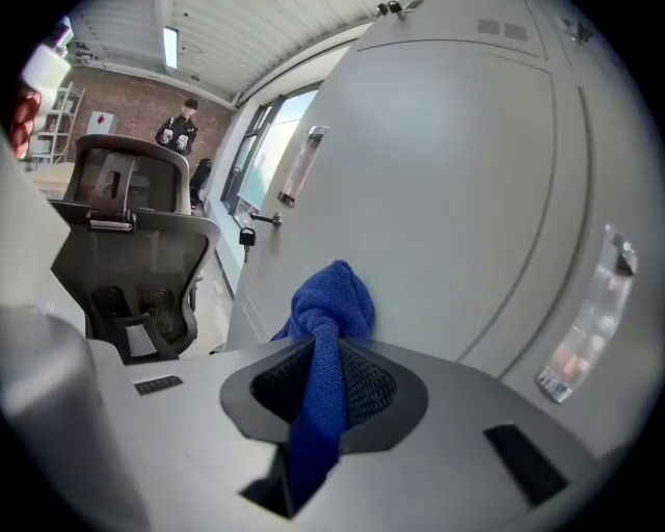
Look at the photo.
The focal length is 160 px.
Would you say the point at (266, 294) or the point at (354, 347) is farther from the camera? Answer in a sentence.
Comparing how far the point at (266, 294) and the point at (354, 347) are from the camera, the farther is the point at (266, 294).
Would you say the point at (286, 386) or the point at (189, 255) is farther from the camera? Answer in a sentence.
Comparing how far the point at (286, 386) and the point at (189, 255) are from the camera, the farther is the point at (189, 255).
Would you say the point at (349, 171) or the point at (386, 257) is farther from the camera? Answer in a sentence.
Comparing how far the point at (349, 171) and the point at (386, 257) are from the camera, the farther is the point at (349, 171).
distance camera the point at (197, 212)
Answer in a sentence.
As far as I can tell, the point at (197, 212) is 274.3 centimetres from the camera.
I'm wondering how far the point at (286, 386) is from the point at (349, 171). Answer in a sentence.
The 3D distance between the point at (349, 171) and the point at (286, 386) comes to 16.6 centimetres.
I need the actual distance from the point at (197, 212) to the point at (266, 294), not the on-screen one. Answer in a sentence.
The 3D distance between the point at (197, 212) and the point at (266, 294) comes to 396.7 centimetres.
